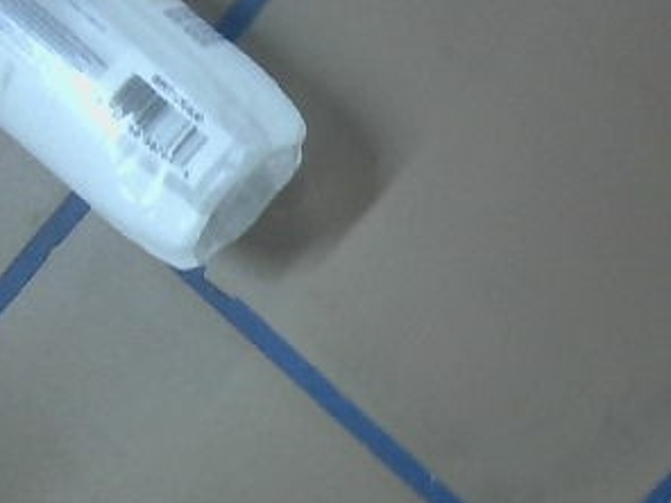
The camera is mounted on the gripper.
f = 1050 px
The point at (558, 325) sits 39.2 centimeters from the camera.
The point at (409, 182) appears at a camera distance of 40.3 centimeters.
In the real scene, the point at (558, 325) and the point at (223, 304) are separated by 13.1 centimeters, point to point.
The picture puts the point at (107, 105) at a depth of 35.1 centimeters.
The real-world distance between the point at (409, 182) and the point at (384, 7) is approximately 6.5 centimeters.
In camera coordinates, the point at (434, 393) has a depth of 40.3 centimeters.
